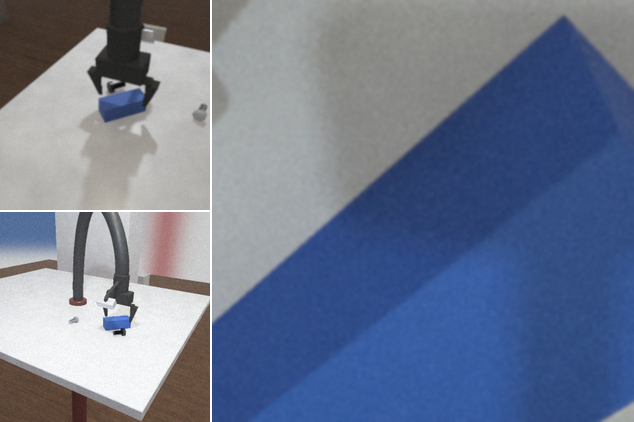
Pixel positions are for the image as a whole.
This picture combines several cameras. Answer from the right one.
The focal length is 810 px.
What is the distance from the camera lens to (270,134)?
0.144m

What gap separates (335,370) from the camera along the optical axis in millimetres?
123

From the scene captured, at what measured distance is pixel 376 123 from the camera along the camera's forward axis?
14.4 centimetres

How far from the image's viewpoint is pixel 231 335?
157mm
